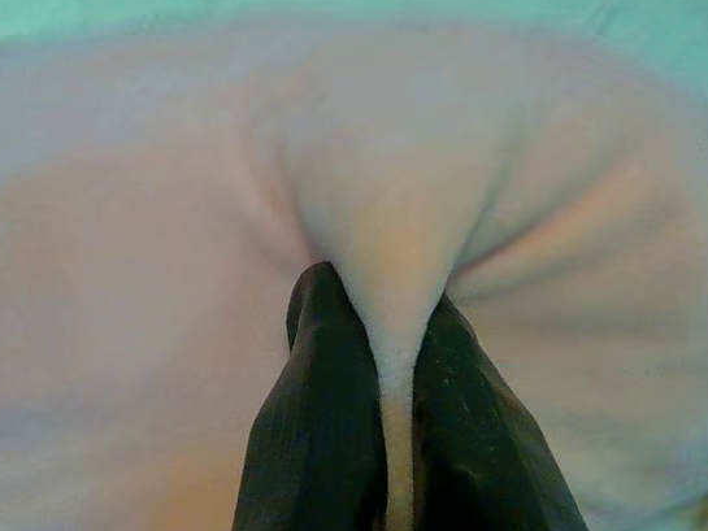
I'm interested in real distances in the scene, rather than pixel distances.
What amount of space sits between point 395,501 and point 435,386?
0.015 m

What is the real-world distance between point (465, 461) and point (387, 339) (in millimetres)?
18

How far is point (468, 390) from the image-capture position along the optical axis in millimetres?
65

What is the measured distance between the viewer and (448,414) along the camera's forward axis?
6.3 cm

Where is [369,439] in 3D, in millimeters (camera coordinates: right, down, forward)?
(2, 20, 61)

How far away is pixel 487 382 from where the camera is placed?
0.066 metres

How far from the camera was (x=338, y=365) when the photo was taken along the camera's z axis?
0.067m

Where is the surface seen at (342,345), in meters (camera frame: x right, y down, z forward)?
(-0.002, 0.011, 0.069)

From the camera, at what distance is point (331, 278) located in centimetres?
7.9

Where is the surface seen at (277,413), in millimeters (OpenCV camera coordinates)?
(-9, 18, 63)

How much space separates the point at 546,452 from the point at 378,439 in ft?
0.065

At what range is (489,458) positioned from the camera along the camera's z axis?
2.34 inches

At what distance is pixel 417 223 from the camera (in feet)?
0.288

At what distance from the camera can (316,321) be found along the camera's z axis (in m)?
0.072

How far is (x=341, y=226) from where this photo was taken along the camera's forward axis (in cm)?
8.6
